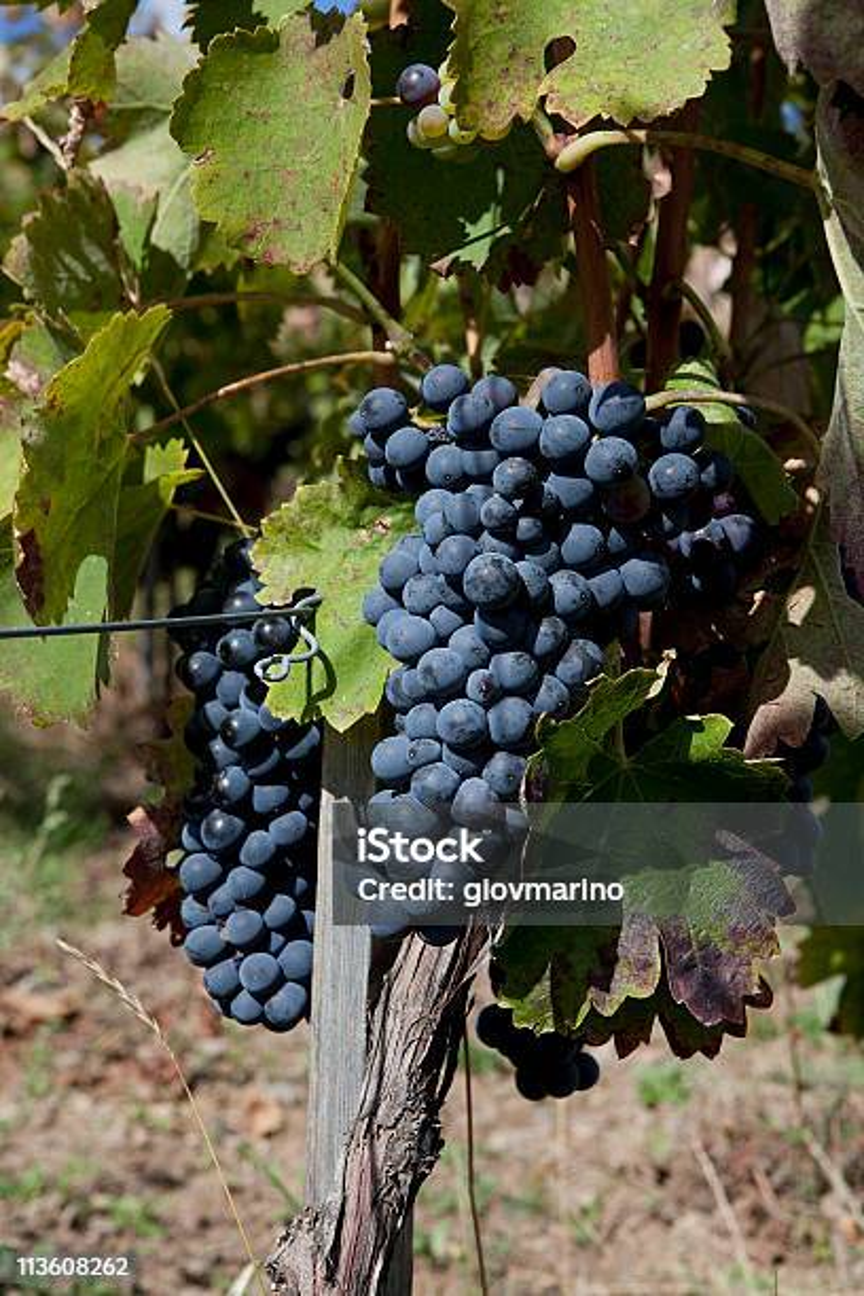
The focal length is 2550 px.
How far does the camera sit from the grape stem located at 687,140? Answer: 33.2 in.
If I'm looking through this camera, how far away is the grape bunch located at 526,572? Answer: 32.0 in.
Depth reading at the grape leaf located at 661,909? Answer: 33.1 in.
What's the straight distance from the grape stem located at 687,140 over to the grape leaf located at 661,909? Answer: 10.0 in.
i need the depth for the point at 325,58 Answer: 33.2 in.
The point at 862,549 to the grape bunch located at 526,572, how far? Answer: 4.3 in.
